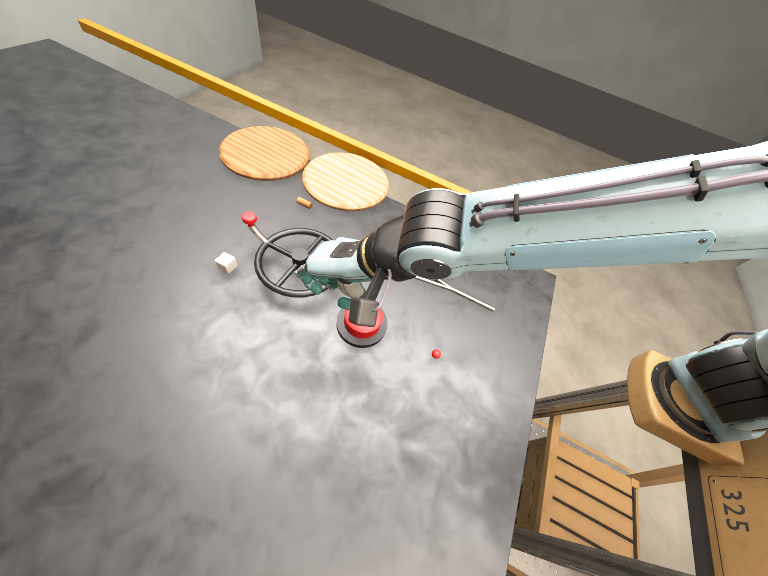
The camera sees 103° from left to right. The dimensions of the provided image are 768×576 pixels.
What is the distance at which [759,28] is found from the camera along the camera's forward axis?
3.422 meters

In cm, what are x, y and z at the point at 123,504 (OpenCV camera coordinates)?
(-37.9, 31.5, 44.1)

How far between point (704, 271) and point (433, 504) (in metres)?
3.177

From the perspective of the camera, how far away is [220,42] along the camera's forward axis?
259.2 cm

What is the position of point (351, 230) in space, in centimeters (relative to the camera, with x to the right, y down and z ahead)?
(-8.7, -15.5, 81.8)

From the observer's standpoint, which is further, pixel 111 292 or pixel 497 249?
pixel 111 292

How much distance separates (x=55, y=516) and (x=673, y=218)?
77.9 centimetres

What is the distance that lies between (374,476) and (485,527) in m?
0.199

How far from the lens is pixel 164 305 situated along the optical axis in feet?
2.019

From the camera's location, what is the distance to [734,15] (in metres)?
3.433

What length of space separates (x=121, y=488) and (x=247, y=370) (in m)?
0.229

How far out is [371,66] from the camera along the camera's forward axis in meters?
3.489

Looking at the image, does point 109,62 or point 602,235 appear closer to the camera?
point 602,235

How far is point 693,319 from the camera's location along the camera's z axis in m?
2.107

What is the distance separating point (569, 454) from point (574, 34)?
5343 millimetres

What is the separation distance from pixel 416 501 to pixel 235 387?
1.218ft

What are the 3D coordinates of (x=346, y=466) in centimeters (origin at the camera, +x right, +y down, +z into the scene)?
(-6.4, 30.3, 51.5)

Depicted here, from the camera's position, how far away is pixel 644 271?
7.552ft

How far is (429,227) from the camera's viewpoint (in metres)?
0.284

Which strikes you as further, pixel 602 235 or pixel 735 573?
pixel 735 573

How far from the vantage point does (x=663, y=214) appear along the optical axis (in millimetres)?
206

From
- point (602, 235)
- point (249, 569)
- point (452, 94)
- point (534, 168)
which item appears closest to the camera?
point (602, 235)

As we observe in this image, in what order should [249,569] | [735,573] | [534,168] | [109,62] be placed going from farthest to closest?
[534,168], [109,62], [735,573], [249,569]
